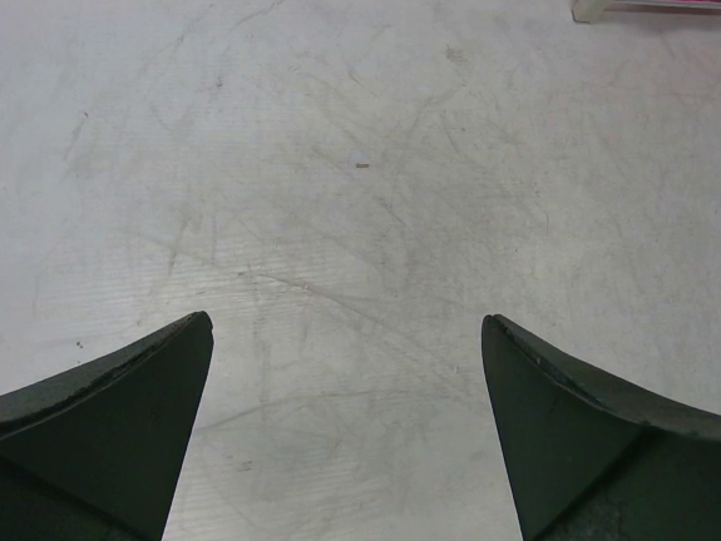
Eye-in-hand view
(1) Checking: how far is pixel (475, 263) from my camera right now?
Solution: approx. 15.1 inches
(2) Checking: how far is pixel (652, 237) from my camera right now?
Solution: approx. 16.4 inches
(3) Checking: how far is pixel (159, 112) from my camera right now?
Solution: approx. 14.1 inches
